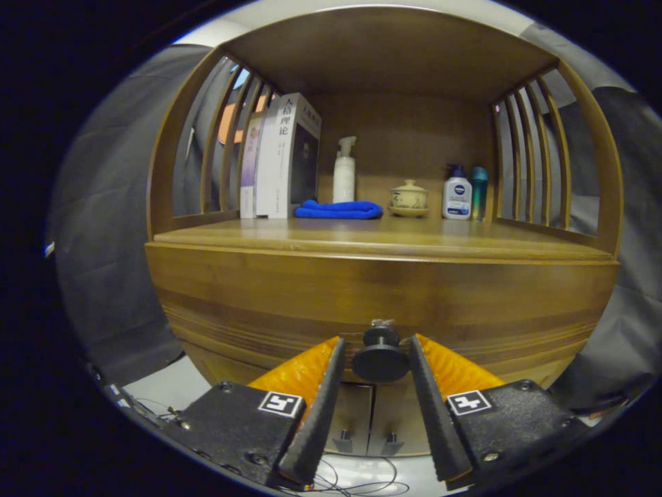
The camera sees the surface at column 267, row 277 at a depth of 15.9 cm.
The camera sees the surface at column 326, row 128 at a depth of 51.2 cm.
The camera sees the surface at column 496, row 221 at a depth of 39.7 cm.
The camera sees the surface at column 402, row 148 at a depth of 49.0 cm.
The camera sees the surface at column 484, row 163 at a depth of 42.8 cm.
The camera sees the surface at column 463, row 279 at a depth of 12.8 cm.
